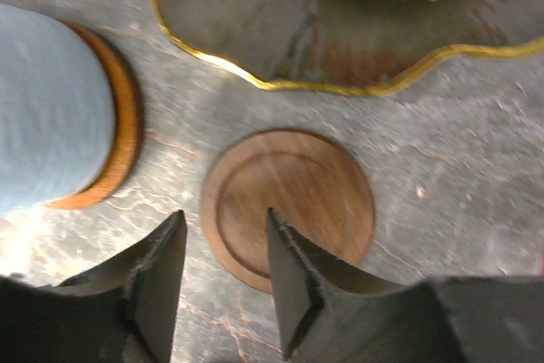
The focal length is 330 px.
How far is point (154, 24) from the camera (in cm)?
17.5
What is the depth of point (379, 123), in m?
0.155
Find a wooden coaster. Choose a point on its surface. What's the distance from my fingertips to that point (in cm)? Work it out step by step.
Where the fingertips would meet: pixel (225, 218), depth: about 15.0 cm
Wooden coaster: pixel (286, 170), depth: about 16.5 cm
Forward = object depth - fingertip depth = 16.5 - 15.0 = 1.5 cm
Right of the fingertips: about 3.0 cm
Down from the fingertips: about -2.2 cm
Distance = sqrt(forward^2 + right^2 + down^2) = sqrt(1.5^2 + 3.0^2 + (-2.2)^2) = 4.0 cm
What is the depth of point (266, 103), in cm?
16.7
